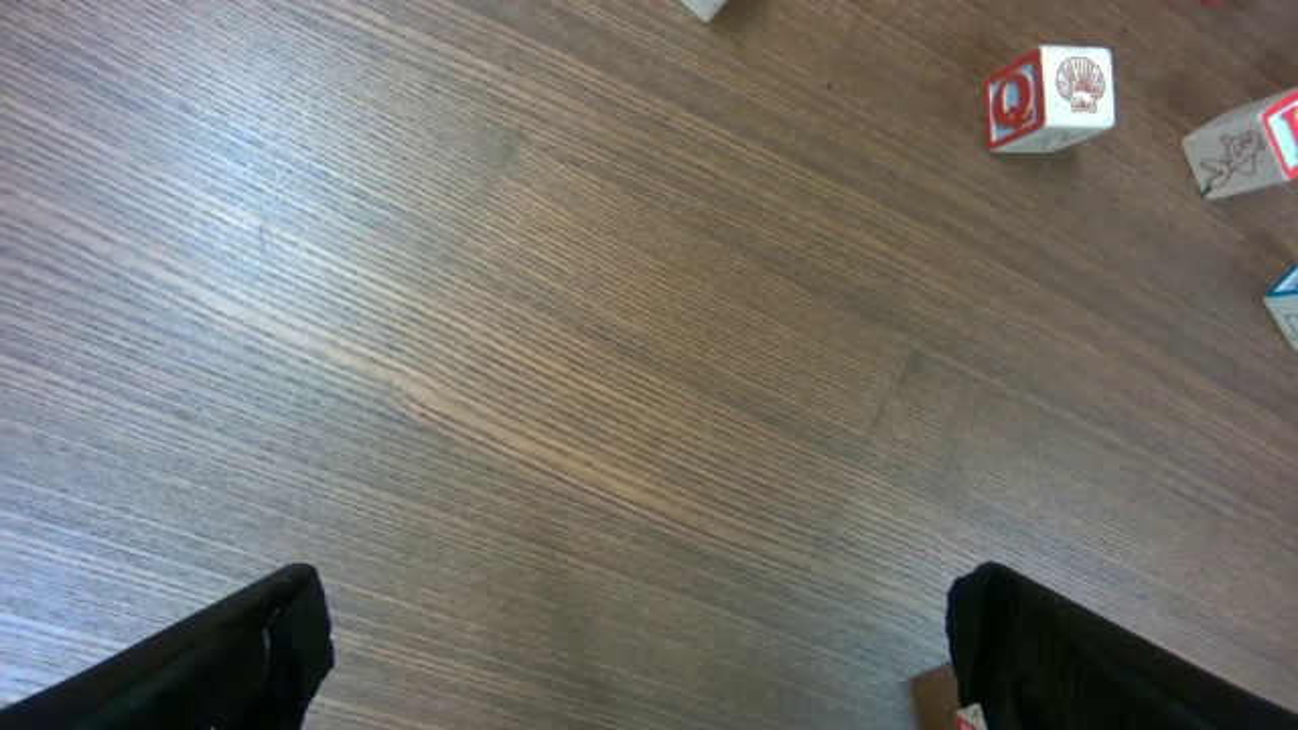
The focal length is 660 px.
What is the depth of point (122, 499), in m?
0.196
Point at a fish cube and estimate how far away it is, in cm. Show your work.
Position in the image: (1242, 151)
Edges: (1237, 110), (1262, 185)
Size in pixels = √((1262 - 1237)² + (185 - 110)²) = 79 px
True size ≈ 3.2 cm
Distance = focal length · true size / size in pixels = 660 · 3.2 / 79 = 26.7 cm
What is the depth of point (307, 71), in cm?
20.9
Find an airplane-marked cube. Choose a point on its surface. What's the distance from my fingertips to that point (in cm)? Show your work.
Where the fingertips would meet: pixel (643, 600), depth ≈ 9.5 cm
Airplane-marked cube: pixel (1047, 94), depth ≈ 23.3 cm
Forward = object depth - fingertip depth = 23.3 - 9.5 = 13.8 cm
Right of the fingertips ≈ 14.3 cm
Down from the fingertips ≈ -13.1 cm
Total distance = √(forward² + right² + down²) = √(13.8² + 14.3² + (-13.1)²) = 23.8 cm
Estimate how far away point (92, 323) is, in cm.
19.5
